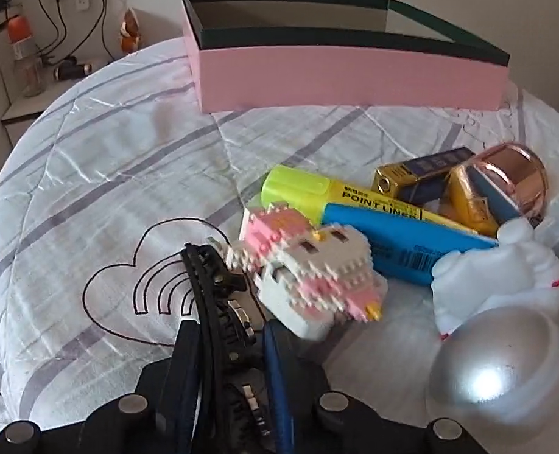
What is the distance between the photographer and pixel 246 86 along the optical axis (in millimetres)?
239

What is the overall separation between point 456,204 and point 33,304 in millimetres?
192

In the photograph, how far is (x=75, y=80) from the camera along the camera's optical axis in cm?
99.1

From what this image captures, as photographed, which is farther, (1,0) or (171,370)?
(1,0)

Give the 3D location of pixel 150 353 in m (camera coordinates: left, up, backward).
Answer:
(0.041, -0.042, -0.112)

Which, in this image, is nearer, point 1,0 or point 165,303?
point 165,303

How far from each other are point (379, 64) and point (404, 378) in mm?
220

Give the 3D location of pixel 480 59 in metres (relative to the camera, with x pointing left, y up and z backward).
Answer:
(-0.178, 0.143, -0.269)

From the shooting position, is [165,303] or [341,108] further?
[341,108]

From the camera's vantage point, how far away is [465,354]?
0.088 meters

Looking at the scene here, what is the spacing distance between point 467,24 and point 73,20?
166.5cm

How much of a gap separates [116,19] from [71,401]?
1.347 meters

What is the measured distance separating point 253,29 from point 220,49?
0.025 m

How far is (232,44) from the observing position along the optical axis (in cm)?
21.8

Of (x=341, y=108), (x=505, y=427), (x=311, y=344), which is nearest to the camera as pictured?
(x=505, y=427)

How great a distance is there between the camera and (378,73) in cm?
25.6

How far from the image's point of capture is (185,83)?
279 millimetres

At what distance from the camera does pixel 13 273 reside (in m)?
0.128

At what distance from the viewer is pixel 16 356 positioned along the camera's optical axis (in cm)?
10.6

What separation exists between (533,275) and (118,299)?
0.142 metres

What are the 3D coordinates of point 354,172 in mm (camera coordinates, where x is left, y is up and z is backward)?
(-41, 29, -199)

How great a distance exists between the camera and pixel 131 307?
0.124 metres

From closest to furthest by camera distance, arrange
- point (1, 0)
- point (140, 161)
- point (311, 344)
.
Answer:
1. point (311, 344)
2. point (140, 161)
3. point (1, 0)
